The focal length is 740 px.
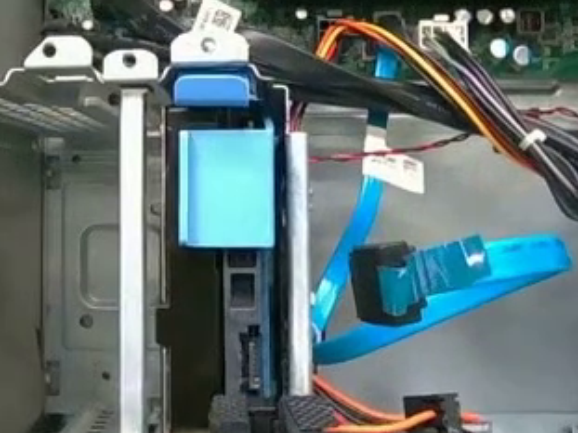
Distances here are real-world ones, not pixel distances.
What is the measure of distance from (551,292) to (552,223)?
0.03 metres

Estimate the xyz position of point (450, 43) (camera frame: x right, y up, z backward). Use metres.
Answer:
(0.058, 0.063, -0.269)

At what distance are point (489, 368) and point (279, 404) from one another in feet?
0.61

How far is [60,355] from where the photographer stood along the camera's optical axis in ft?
1.03

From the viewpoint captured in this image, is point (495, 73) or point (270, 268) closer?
point (270, 268)

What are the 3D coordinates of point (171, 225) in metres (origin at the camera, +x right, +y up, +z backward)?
(-0.026, -0.002, -0.166)

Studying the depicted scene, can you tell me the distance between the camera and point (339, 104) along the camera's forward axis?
0.25 m

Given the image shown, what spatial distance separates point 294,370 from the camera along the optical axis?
0.573ft

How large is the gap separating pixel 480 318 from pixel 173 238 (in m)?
0.20

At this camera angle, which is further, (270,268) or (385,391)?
(385,391)

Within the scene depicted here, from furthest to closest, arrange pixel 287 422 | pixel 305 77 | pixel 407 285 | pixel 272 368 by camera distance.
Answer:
pixel 305 77, pixel 407 285, pixel 272 368, pixel 287 422

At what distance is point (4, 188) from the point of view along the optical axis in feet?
0.85

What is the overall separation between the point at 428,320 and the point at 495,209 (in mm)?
130

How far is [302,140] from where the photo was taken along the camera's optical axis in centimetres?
17.4

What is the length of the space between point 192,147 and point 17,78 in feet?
0.15

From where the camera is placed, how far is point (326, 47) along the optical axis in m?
0.27

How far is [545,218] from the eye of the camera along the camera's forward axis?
32.8 centimetres

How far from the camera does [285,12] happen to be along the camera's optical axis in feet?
0.98

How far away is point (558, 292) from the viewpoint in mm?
329

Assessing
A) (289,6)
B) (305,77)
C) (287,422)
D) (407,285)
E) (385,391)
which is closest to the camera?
(287,422)

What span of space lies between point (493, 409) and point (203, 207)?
0.21 m

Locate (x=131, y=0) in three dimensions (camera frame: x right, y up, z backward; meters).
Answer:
(-0.053, 0.073, -0.242)

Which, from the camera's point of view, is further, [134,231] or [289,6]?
[289,6]
